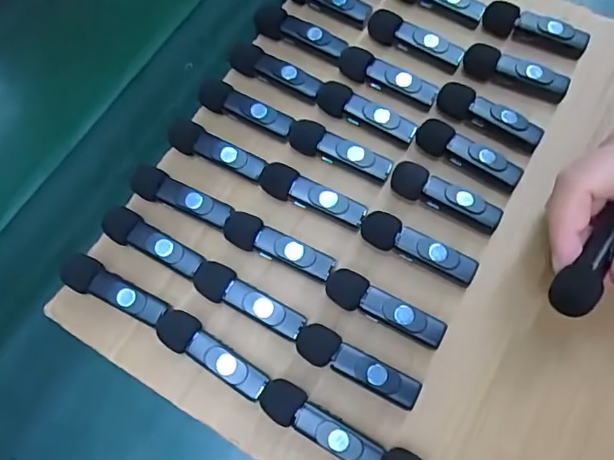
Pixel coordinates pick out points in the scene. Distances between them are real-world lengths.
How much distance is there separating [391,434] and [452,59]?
0.229m

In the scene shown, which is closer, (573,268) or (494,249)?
(573,268)

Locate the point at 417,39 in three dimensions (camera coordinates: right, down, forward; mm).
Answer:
(71, -122, 334)

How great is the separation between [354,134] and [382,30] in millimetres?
76

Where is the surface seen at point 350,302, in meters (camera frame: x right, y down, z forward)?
(0.023, 0.038, 0.276)

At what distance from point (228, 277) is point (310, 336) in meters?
0.055

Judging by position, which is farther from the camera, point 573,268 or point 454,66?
point 454,66

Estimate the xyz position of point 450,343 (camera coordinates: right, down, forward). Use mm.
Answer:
(77, 61, 279)

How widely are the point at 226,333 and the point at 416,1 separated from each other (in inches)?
9.98

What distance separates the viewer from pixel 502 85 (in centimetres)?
33.0

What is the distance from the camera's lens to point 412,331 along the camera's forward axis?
266 millimetres

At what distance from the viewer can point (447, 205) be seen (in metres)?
0.292

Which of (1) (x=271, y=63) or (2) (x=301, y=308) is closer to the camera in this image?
(2) (x=301, y=308)

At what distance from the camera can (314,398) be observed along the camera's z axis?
0.268 m

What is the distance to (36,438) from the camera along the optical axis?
0.271m

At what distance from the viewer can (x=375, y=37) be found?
346mm

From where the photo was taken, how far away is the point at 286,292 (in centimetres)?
29.2

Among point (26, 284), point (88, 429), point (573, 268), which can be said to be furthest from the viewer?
point (26, 284)

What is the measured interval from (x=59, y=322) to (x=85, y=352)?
0.077 ft

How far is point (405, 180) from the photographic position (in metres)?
0.304

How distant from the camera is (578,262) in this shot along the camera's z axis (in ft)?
0.782

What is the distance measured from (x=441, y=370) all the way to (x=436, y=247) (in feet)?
0.214

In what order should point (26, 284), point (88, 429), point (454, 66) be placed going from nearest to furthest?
point (88, 429) < point (26, 284) < point (454, 66)
